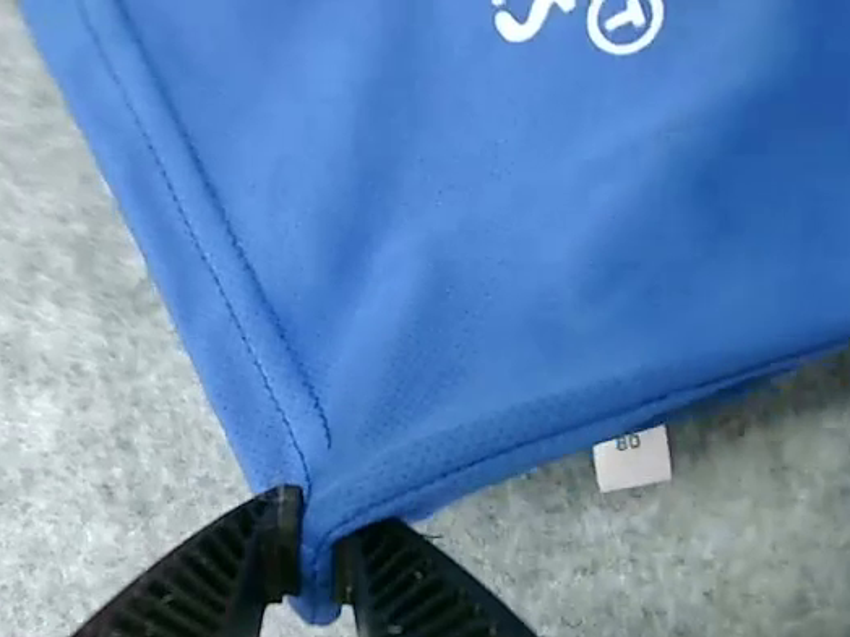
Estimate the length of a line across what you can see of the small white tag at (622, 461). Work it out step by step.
Physical size ≈ 1.4 cm
Edge pixels: (595, 468), (671, 451)
Size in the image = sqrt((671 - 595)^2 + (468 - 451)^2) = 78 px
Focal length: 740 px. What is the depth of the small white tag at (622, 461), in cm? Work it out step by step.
Depth = focal length * physical size / size in the image = 740 * 1.4 / 78 = 13.3 cm
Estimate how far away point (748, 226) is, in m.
0.12
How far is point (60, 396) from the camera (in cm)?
16.0
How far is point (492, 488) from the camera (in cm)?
14.6
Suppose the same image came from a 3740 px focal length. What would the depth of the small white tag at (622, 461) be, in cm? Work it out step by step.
Depth = focal length * physical size / size in the image = 3740 * 1.4 / 78 = 67.1 cm
